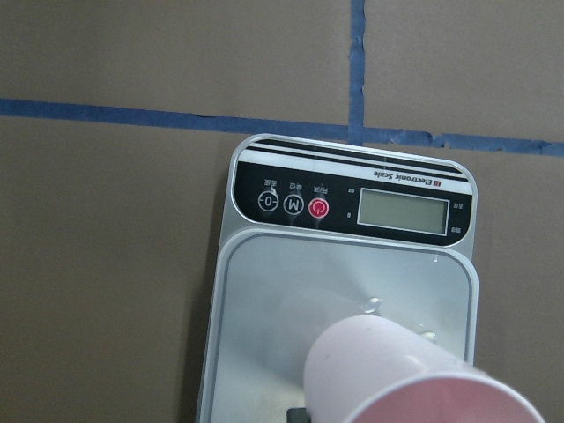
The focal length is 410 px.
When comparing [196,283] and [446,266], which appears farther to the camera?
[196,283]

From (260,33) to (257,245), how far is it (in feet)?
0.453

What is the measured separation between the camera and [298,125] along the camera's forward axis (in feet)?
0.848

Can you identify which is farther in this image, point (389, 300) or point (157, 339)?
point (157, 339)

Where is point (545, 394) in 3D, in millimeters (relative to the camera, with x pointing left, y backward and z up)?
(-172, -265, -118)

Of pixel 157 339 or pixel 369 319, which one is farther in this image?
pixel 157 339

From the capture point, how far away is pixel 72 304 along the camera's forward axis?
24.0 centimetres

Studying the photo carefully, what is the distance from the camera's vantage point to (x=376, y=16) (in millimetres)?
267

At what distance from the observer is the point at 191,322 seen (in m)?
0.246

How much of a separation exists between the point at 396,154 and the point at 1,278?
0.241m

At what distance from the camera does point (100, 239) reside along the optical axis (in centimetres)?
24.4

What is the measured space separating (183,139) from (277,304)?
4.54 inches

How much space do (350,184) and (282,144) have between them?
1.79 inches

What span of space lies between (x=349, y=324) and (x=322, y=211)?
65 mm

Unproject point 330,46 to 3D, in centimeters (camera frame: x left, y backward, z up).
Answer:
(-3.1, -26.3, 10.8)

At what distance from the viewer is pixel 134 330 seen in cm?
24.3

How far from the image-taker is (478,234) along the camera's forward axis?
266 millimetres

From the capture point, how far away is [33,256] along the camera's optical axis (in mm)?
240

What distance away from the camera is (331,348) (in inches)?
7.46

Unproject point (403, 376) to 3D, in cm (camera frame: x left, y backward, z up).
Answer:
(-4.4, -14.9, -5.9)

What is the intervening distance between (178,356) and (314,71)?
0.638ft
